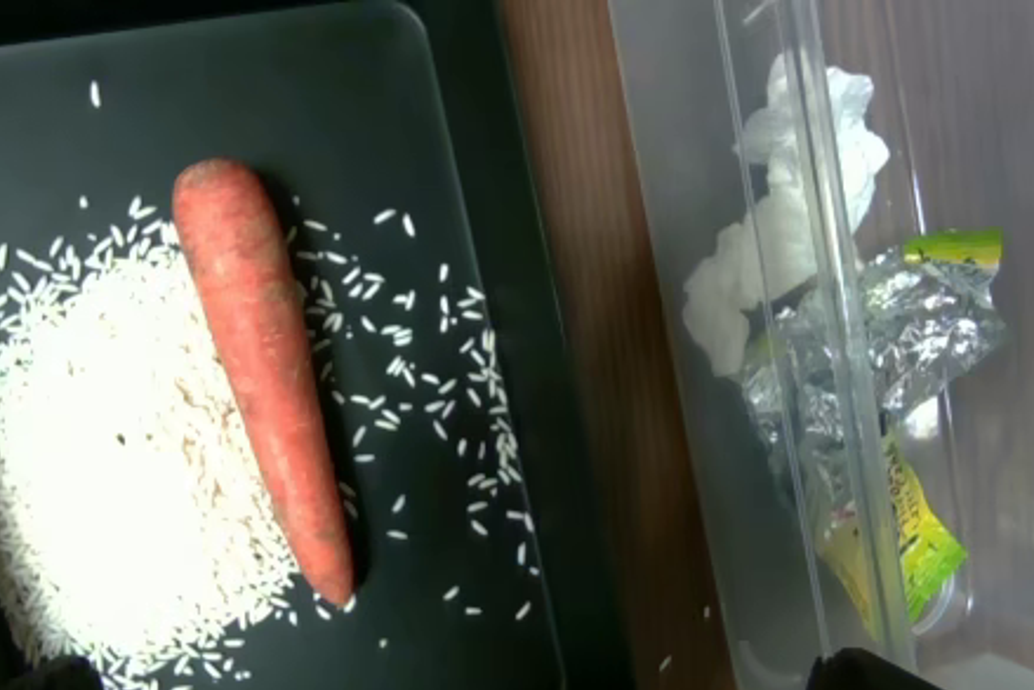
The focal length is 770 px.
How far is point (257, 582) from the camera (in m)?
0.245
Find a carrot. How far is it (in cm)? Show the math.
Location: (224, 213)
Edge pixels: (205, 161), (350, 597)
Span in the image = sqrt((350 - 205)**2 + (597 - 161)**2) = 459 px
True span ~ 13.7 cm
Distance = focal length * true span / span in the image = 770 * 13.7 / 459 = 23.0 cm
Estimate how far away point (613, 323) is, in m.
0.270
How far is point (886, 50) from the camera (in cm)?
28.7
